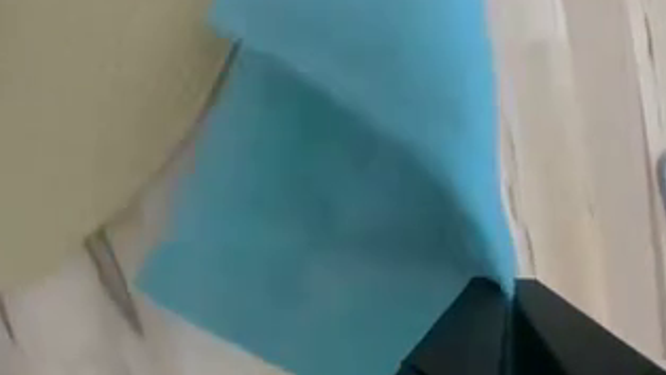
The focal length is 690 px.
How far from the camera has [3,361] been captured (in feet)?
0.95

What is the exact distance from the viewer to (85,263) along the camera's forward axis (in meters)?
0.29

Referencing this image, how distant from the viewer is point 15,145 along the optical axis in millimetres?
285

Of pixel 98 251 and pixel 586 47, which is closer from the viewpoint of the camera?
pixel 98 251

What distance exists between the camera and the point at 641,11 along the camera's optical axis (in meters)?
0.36

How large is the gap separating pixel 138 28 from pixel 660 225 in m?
0.29

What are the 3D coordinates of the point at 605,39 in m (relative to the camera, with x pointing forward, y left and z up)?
(0.357, -0.149, 0.081)

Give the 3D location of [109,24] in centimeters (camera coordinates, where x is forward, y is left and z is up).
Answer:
(29.1, 8.8, 6.5)

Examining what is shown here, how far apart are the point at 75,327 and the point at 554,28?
265 mm

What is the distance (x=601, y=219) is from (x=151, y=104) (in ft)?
0.78

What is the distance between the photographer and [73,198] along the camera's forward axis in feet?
0.95

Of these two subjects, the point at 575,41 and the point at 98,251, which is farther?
the point at 575,41

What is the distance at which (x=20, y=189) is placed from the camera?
285 millimetres

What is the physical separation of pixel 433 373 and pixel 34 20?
0.26 meters

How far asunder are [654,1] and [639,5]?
0.01 metres

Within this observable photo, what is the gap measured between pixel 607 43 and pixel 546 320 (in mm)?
315

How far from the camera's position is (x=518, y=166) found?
1.137ft

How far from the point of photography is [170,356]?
1.002 ft

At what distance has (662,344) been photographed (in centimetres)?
37.9

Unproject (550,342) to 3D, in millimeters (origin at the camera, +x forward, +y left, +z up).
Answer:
(77, -25, -18)
